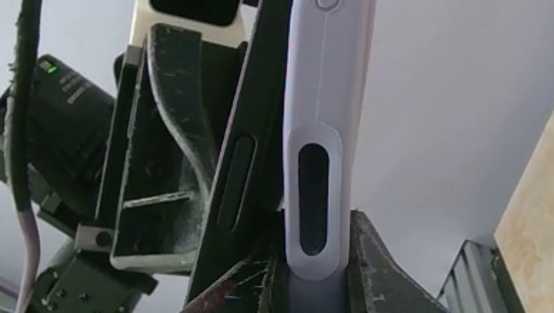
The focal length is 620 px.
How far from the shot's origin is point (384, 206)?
0.706 m

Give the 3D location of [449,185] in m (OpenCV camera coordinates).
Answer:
(0.196, 0.032, 0.686)

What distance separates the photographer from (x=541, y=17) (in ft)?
2.004

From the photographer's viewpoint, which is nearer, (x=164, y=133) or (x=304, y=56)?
(x=304, y=56)

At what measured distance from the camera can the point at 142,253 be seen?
23.9cm

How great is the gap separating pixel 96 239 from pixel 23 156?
91 mm

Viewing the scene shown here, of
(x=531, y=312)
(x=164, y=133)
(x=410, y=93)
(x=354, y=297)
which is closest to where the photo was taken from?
(x=354, y=297)

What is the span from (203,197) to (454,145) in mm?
519

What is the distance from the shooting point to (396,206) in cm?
70.4

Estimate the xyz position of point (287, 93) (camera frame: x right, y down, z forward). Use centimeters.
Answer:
(0.2, -1.0, 10.0)

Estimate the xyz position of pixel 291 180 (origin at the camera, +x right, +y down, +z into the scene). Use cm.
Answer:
(0.3, 0.4, 10.2)

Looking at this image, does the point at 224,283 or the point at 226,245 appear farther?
the point at 226,245

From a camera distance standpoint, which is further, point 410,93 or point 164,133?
point 410,93

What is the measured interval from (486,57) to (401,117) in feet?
0.362

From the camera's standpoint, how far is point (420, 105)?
66.1 centimetres

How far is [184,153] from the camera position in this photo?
0.706 ft

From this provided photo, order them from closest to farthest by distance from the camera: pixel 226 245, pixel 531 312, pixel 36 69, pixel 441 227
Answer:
1. pixel 226 245
2. pixel 36 69
3. pixel 531 312
4. pixel 441 227

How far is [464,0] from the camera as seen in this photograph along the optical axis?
0.618 metres

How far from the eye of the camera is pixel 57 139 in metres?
0.322

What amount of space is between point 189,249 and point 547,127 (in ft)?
1.586

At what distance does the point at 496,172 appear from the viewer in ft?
2.209

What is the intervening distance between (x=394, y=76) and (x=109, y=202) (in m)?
0.453

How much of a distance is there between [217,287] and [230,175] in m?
0.040
